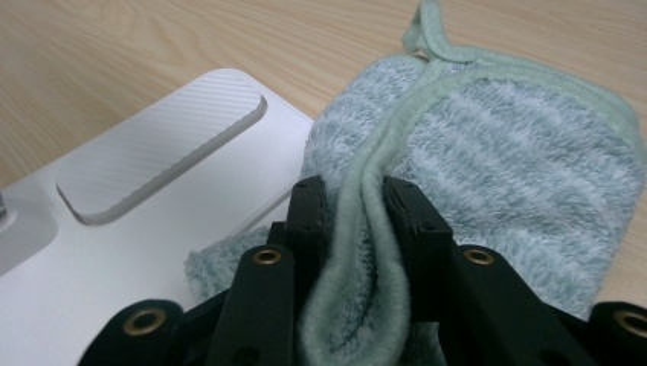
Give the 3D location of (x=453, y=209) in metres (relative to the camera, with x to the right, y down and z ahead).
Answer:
(0.039, 0.008, 0.098)

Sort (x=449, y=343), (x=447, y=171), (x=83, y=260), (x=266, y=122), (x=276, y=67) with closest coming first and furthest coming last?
(x=449, y=343) < (x=447, y=171) < (x=83, y=260) < (x=266, y=122) < (x=276, y=67)

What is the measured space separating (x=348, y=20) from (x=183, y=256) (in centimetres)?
18.3

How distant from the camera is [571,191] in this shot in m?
0.094

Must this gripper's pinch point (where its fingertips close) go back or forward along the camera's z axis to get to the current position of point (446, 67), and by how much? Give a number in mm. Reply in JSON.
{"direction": "forward", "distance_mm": 30}

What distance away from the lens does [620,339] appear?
2.03 inches

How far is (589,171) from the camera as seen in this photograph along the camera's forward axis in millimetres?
95

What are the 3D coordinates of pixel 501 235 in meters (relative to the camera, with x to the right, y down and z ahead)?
(0.050, 0.015, 0.093)

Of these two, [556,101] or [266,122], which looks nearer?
[556,101]

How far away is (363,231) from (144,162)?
4.60 inches

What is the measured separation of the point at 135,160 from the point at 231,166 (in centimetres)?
4.6

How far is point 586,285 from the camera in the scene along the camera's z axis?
0.278 ft

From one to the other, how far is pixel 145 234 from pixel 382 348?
0.361 ft

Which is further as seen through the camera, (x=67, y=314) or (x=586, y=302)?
(x=67, y=314)

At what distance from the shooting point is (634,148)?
0.314 ft

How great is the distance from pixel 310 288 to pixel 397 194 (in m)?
0.034

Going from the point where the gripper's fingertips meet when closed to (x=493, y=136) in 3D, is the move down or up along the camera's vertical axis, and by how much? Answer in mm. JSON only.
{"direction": "up", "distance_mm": 22}

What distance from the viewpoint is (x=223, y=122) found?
0.545 ft

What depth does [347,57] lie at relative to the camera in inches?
7.89

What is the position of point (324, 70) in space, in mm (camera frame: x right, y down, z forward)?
(1, -65, 194)

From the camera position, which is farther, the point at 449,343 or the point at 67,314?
the point at 67,314

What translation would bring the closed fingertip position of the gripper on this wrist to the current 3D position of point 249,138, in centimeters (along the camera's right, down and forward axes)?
(-4.5, -2.9, 5.1)

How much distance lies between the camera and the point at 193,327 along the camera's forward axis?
0.197ft

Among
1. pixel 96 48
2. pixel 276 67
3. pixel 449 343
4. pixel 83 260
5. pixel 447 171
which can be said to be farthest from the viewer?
pixel 96 48

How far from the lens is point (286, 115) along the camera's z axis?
172mm

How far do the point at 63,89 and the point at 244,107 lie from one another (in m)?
0.121

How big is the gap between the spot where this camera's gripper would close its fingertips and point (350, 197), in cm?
1.9
